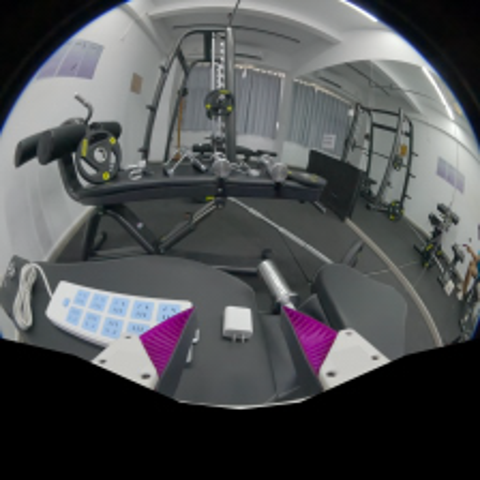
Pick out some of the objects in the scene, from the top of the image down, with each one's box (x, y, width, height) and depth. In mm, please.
- gray curtain: [182, 66, 99, 73], 3260 mm
- gray curtain: [287, 81, 62, 75], 3580 mm
- black weight plate: [204, 90, 30, 28], 1541 mm
- black weight plate: [75, 131, 47, 53], 572 mm
- silver metal dumbbell: [212, 152, 19, 26], 692 mm
- silver metal dumbbell: [259, 154, 28, 28], 719 mm
- black weight plate: [388, 201, 15, 20], 2460 mm
- black weight bench: [0, 257, 276, 148], 211 mm
- black weight bench: [311, 264, 96, 96], 350 mm
- white power adapter: [223, 306, 30, 35], 261 mm

